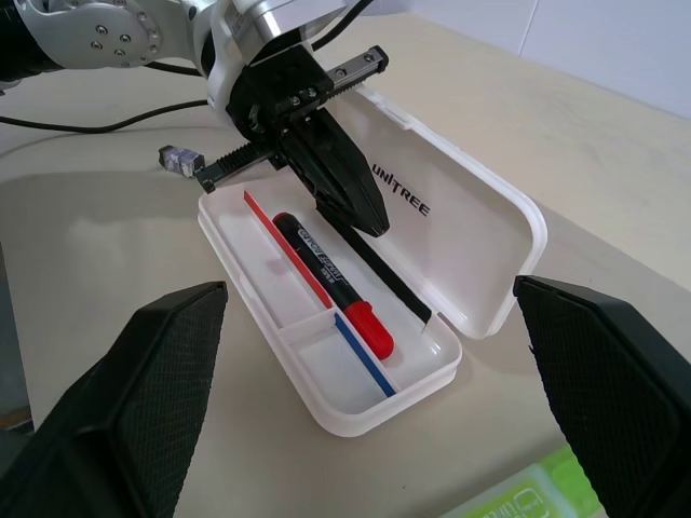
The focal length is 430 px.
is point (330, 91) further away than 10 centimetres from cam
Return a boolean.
true
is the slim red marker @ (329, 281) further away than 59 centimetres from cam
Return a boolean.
false
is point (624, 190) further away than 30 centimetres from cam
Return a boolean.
true
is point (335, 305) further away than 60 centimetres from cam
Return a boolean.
false
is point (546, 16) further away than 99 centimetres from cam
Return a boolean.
false
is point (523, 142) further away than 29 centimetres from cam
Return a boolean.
true
